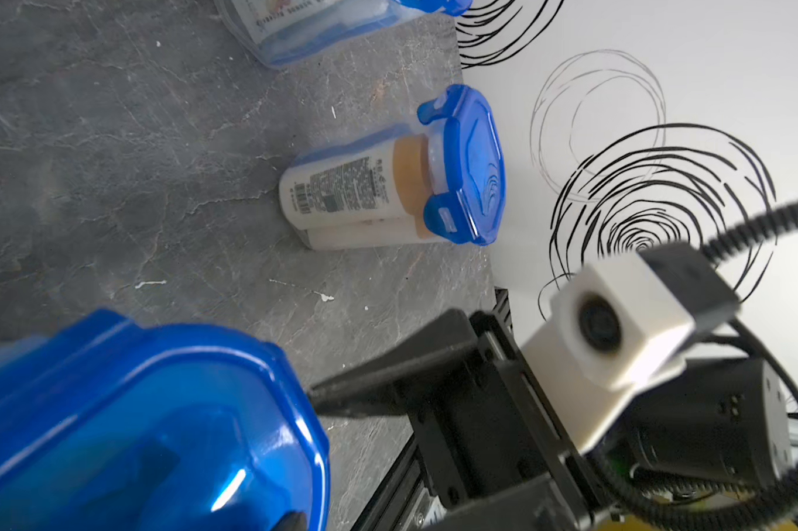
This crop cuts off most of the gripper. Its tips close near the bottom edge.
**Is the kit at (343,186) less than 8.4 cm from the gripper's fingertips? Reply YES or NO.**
NO.

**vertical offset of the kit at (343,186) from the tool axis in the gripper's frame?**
Up: 3.5 cm.

